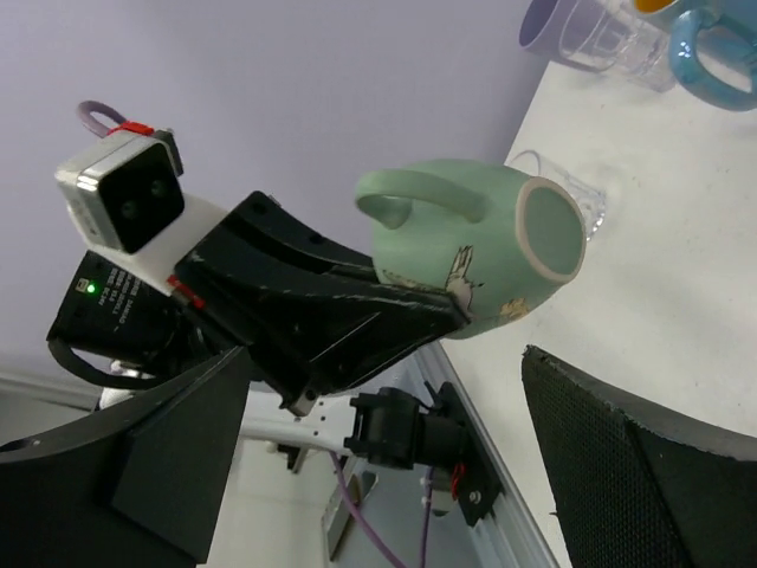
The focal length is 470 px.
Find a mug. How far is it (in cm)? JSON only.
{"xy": [485, 233], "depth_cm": 17.4}
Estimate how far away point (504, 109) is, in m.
0.718
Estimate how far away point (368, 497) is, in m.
0.852
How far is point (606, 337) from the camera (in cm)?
42.3
